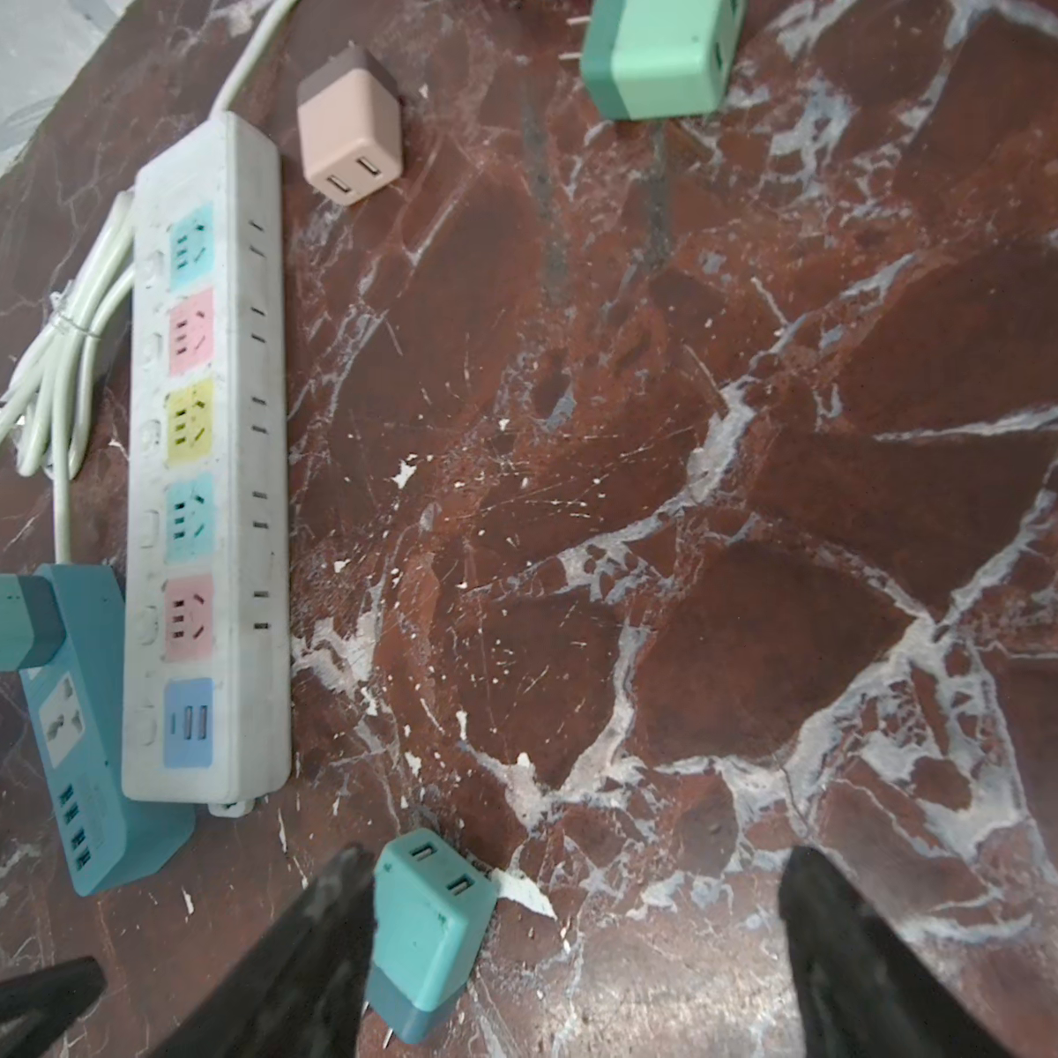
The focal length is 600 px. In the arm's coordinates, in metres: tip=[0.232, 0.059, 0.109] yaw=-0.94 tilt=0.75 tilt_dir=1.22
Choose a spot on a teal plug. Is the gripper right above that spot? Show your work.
Teal plug: at (659, 46)
Spot straight below the gripper: (718, 744)
Error right in the picture: about -0.005 m
Error up in the picture: about 0.209 m
Picture right, in the arm's axes = (cos(yaw), sin(yaw)) = (cos(-0.94), sin(-0.94)) = (0.590, -0.808)
Picture up, in the arm's axes = (-sin(yaw), cos(yaw)) = (0.808, 0.590)
Move = error right * picture right + error up * picture up = -0.005 * (0.590, -0.808) + 0.209 * (0.808, 0.590) = (0.166, 0.127) m
New position = tip + move = (0.232, 0.059) + (0.166, 0.127) = (0.398, 0.186) m
Length of the move = sqrt(0.166^2 + 0.127^2) = 0.209 m
Lined up (within 0.02 m)? 0.209 >= 0.02, so no
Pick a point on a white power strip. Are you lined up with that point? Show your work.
White power strip: at (207, 729)
Spot straight below the gripper: (718, 744)
Error right in the picture: about -0.205 m
Error up in the picture: about -0.004 m
Picture right, in the arm's axes = (cos(yaw), sin(yaw)) = (cos(-0.94), sin(-0.94)) = (0.590, -0.808)
Picture up, in the arm's axes = (-sin(yaw), cos(yaw)) = (0.808, 0.590)
Move = error right * picture right + error up * picture up = -0.205 * (0.590, -0.808) + (-0.004) * (0.808, 0.590) = (-0.124, 0.163) m
New position = tip + move = (0.232, 0.059) + (-0.124, 0.163) = (0.108, 0.222) m
Length of the move = sqrt((-0.124)^2 + 0.163^2) = 0.205 m
Lined up (within 0.02 m)? 0.205 >= 0.02, so no
